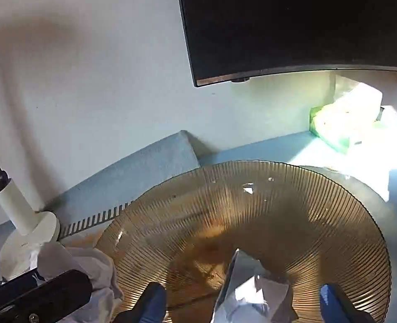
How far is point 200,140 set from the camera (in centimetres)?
47.7

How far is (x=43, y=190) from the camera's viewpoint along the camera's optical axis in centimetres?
44.7

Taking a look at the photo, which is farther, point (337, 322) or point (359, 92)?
point (359, 92)

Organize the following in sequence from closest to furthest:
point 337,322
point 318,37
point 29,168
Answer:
point 337,322 < point 318,37 < point 29,168

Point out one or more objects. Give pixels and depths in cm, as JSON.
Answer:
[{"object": "green tissue pack", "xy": [343, 123], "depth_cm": 40.8}]

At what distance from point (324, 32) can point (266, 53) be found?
0.099 metres

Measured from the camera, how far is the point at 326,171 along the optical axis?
0.375 metres

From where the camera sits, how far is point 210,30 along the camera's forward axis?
301mm

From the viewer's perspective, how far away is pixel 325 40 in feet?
1.047

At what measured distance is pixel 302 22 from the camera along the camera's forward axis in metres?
0.304

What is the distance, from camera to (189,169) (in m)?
0.427

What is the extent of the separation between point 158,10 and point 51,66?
0.622 ft

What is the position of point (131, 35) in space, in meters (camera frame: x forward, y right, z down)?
(0.369, -0.113, -0.204)

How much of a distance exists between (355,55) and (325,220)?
0.934 feet

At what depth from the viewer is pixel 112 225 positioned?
0.260 m

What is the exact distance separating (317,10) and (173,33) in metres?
0.217

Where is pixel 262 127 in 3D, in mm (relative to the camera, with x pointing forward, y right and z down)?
(487, 122, -69)

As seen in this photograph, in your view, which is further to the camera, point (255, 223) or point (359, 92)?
point (359, 92)
